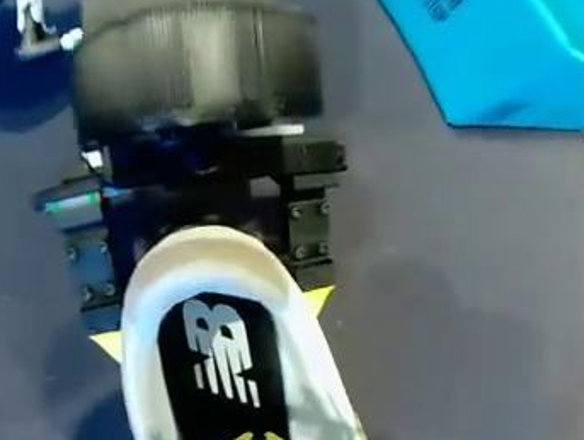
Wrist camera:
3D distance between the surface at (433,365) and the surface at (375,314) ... 6.4 cm.
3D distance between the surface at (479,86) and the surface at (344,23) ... 12.8 cm.
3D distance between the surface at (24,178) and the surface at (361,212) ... 23.3 cm.
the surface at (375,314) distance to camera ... 23.1 cm.
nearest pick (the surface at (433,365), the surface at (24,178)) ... The surface at (24,178).
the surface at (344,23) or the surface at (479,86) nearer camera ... The surface at (479,86).
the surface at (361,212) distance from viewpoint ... 24.6 cm.
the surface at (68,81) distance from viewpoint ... 21.8 cm.
